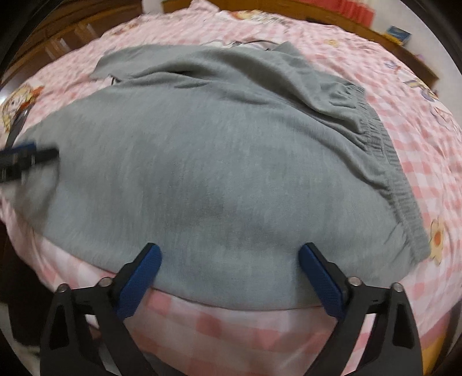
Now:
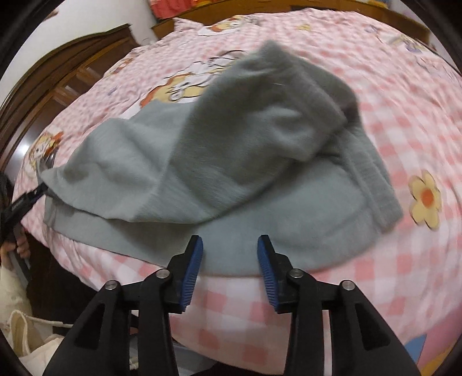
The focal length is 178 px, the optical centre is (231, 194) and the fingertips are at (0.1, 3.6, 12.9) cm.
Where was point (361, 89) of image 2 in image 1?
[393, 124]
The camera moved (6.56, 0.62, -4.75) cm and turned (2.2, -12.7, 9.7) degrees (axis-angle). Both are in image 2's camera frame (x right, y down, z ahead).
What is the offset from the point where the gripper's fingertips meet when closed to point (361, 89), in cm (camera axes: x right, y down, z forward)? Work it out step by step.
Same point in image 1: (393, 124)
Lens distortion: too large to triangulate
Estimated depth ≈ 15.4 cm
Right of the camera ≈ 16.9 cm
Down from the camera ≈ -13.6 cm
Offset = (right, down, depth) − fingertips = (16.9, -13.6, 15.4) − (0.1, 3.6, 12.9) = (16.8, -17.2, 2.5) cm
Between the fingers? no
